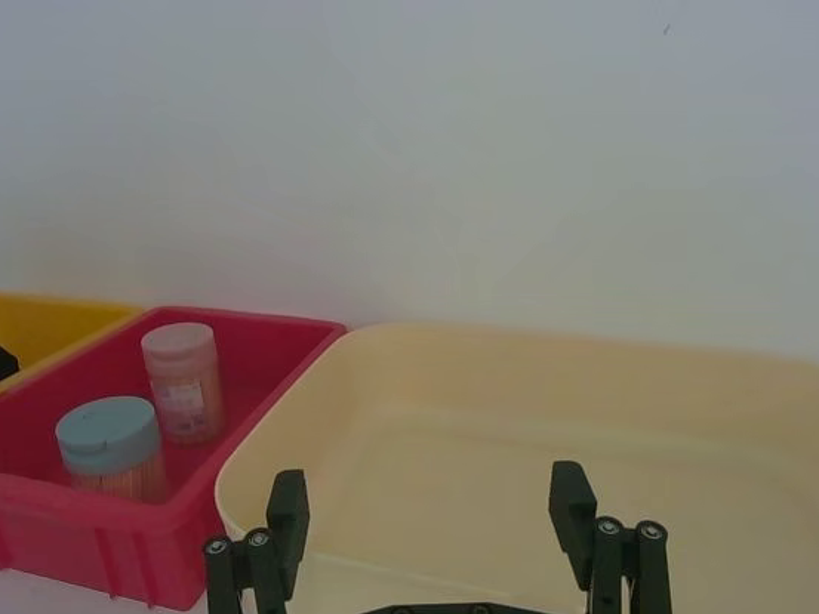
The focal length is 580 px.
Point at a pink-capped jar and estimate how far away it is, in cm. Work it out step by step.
Position in the image: (181, 354)
Edges: (174, 325), (200, 442)
Apparent span = √((200 - 174)² + (442 - 325)²) = 120 px
True span ≈ 8.8 cm
Depth = focal length · true span / apparent span = 580 · 8.8 / 120 = 42.5 cm
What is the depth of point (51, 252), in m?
0.539
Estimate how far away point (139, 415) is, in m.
0.317
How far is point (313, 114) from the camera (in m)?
0.420
